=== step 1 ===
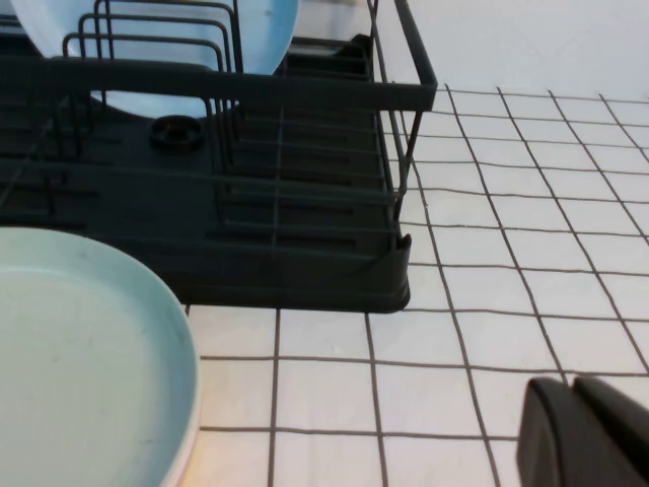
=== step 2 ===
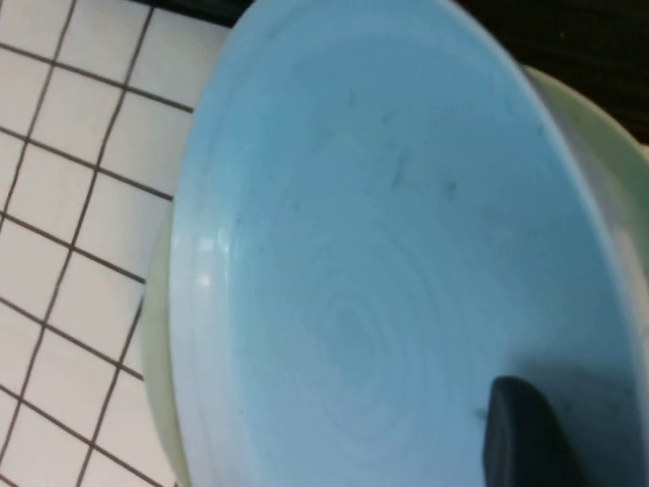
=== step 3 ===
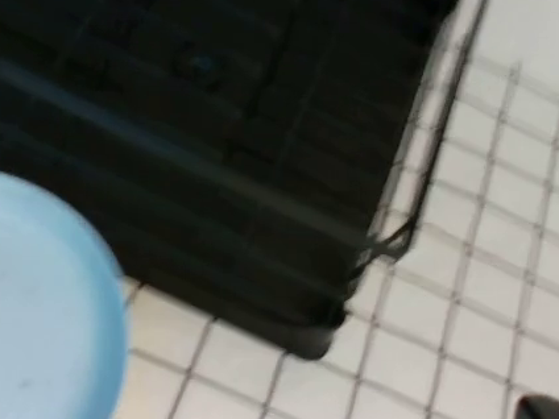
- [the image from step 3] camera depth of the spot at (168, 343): 0.460 m
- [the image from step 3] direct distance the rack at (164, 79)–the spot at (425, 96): 0.197 m
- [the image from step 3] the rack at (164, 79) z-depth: 0.536 m
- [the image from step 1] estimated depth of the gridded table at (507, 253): 0.404 m
